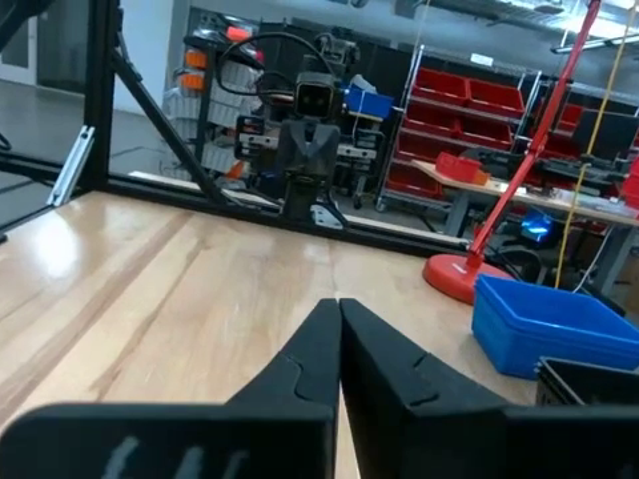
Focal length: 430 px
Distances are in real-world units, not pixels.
Work out how far the spot at <155, 367> is from the spot at <23, 381>. Answer: 0.09 meters
From the camera's point of view, is the spot at <155, 367> or the spot at <177, 83> farther away? Answer: the spot at <177, 83>
Is the spot at <205, 79> nearer than 1 meter to the camera or not? Answer: no
Please tell me the depth of the spot at <364, 77> as seen from the camera. Answer: 4.26 meters
What's the range from the camera to the spot at <23, 381>? Answer: 0.30 meters
Estimate how far the spot at <177, 83> lies from the spot at <364, 77> in the physical scene. Answer: 2.23 meters
